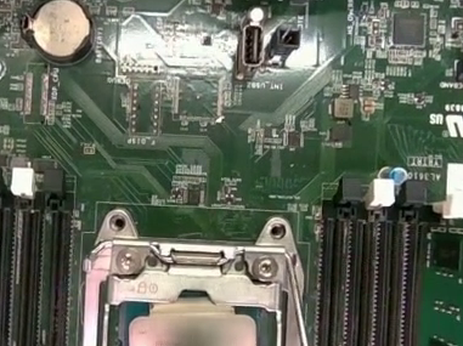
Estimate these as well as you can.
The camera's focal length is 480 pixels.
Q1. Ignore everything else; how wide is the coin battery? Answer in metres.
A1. 0.023 m

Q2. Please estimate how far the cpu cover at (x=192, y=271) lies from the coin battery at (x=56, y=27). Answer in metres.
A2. 0.095 m

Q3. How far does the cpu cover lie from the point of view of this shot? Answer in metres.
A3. 0.163 m

